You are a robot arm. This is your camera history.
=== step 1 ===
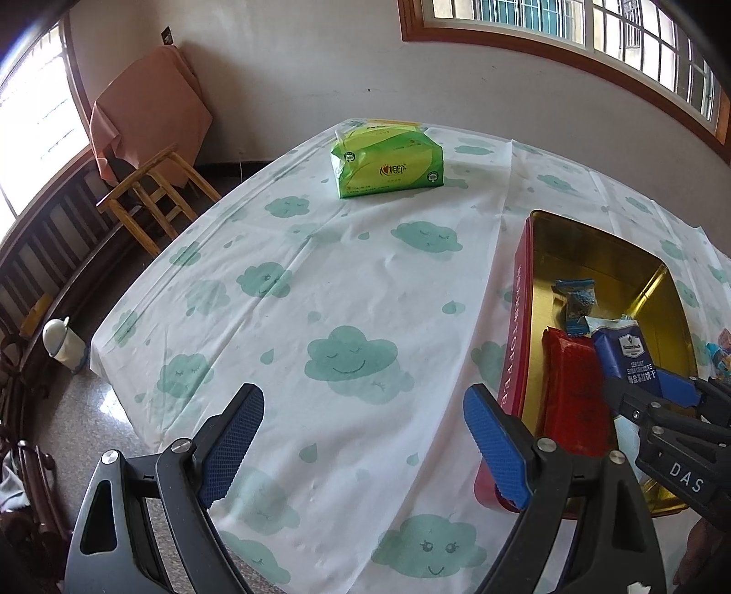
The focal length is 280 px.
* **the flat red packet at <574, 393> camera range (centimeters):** 14.5
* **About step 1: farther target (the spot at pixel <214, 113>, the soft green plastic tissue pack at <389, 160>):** spot at pixel <214, 113>
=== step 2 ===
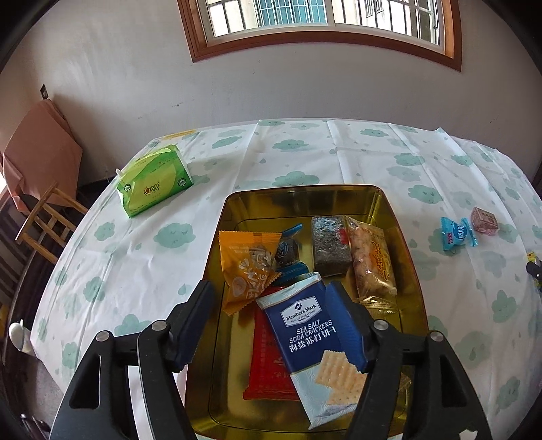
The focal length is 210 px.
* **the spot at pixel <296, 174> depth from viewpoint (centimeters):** 31.9
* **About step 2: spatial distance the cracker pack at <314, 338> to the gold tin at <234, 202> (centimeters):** 16.4
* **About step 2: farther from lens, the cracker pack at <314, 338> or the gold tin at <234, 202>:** gold tin
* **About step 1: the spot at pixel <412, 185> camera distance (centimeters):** 32.2
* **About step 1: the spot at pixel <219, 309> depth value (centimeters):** 24.9
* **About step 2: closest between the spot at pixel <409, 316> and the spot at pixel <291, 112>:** spot at pixel <409, 316>
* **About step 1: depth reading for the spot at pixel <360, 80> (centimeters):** 98.9
